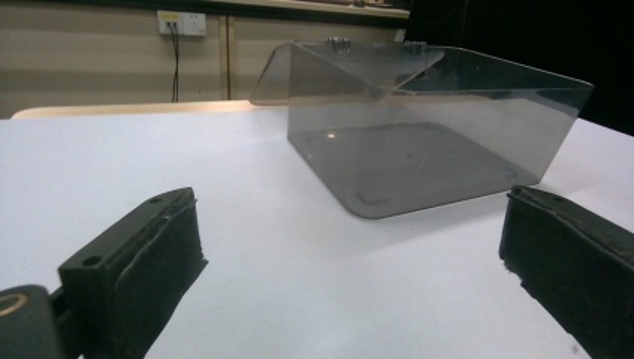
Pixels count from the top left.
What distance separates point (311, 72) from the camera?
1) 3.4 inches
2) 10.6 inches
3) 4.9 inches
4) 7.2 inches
2)
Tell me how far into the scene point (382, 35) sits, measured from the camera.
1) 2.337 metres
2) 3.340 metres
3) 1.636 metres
3)
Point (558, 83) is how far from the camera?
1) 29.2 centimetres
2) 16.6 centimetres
1)
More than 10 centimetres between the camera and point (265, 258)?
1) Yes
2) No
1)
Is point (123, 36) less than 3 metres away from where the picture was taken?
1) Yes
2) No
1)
